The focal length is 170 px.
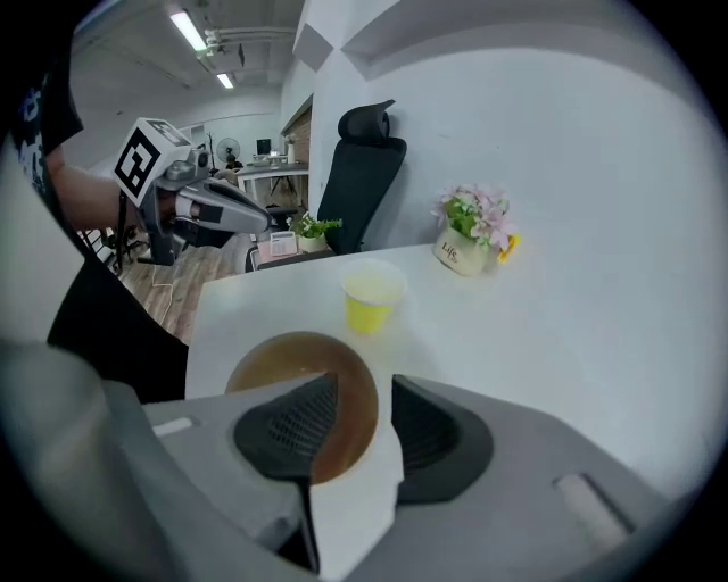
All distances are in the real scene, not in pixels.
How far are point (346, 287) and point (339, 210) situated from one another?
65.1 cm

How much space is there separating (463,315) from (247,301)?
339 millimetres

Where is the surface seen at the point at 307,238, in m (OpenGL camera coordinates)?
(-0.249, 0.226, -0.704)

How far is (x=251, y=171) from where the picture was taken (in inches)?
50.89

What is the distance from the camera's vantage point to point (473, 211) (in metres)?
0.260

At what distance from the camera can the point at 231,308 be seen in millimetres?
209

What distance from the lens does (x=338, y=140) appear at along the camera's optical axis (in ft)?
2.414

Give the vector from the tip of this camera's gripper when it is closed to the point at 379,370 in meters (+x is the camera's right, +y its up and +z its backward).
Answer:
(0.023, -0.037, -0.076)

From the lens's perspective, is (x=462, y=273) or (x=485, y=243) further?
(x=462, y=273)

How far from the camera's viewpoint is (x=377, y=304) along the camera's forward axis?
161 millimetres

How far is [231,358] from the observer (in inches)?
6.30

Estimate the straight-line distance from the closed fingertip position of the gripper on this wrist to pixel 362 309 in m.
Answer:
0.074

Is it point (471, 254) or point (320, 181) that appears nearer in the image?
point (471, 254)

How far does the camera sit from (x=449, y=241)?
13.48 inches

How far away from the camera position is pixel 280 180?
3.414m

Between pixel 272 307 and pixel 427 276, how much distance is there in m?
0.277

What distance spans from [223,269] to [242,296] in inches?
62.88

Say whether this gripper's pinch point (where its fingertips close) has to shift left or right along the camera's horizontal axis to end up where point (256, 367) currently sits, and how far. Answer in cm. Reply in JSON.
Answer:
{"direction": "left", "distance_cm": 8.3}

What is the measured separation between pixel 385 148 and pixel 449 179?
0.258 m

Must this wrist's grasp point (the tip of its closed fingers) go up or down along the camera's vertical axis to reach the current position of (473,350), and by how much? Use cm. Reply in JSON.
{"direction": "down", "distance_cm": 3.3}

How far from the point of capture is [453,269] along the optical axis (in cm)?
35.4

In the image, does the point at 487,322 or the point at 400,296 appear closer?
the point at 400,296

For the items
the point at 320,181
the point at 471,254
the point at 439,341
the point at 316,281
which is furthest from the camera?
the point at 320,181

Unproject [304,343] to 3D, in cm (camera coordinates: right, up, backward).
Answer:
(-5.3, -4.7, -14.2)

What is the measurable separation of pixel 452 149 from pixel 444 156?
32mm

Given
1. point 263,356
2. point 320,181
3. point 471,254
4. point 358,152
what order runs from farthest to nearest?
1. point 320,181
2. point 358,152
3. point 471,254
4. point 263,356

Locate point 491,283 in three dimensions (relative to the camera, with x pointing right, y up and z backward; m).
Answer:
(0.291, 0.016, -0.343)
